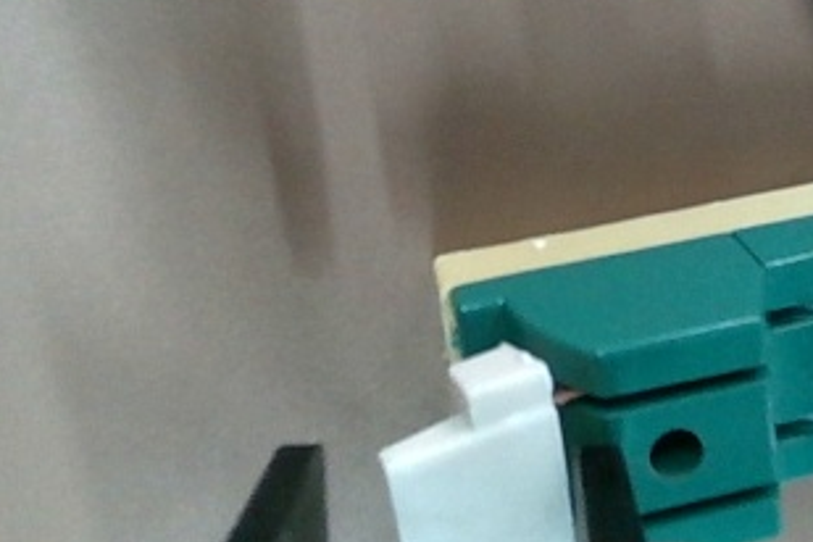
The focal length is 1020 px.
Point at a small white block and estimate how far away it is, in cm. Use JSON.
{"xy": [480, 503], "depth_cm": 15.4}
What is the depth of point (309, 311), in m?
0.190
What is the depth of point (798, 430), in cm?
17.6
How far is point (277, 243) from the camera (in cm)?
18.6
